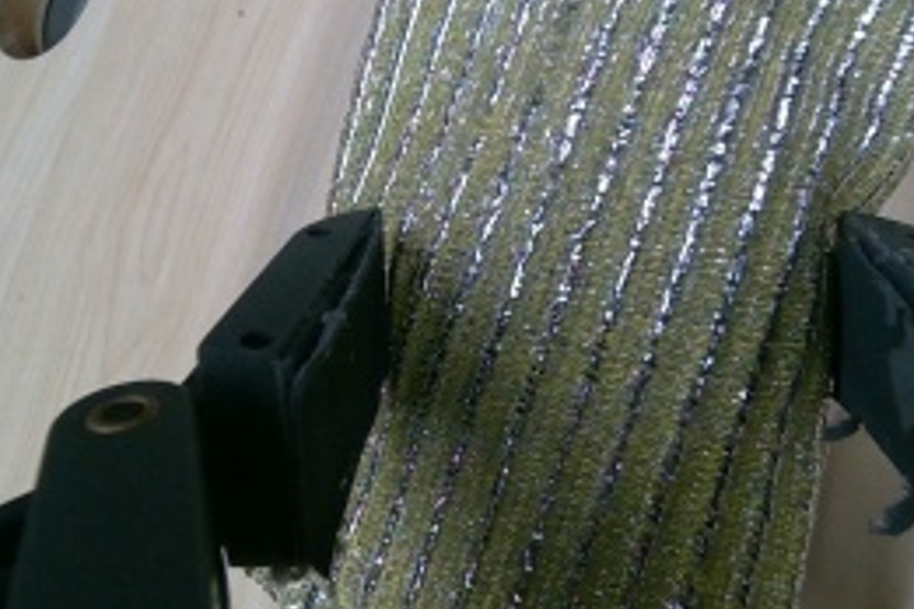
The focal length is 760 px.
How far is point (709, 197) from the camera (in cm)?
8.4
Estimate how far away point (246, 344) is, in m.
0.07
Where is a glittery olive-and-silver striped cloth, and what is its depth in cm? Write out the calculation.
Pixel: (670, 29)
Endpoints: (332, 186), (817, 337)
Span in pixels = √((817 - 332)² + (337 - 186)²) = 508 px
Actual span ≈ 6.5 cm
Distance from the camera = focal length · actual span / span in pixels = 760 · 6.5 / 508 = 9.7 cm
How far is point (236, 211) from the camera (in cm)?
18.2
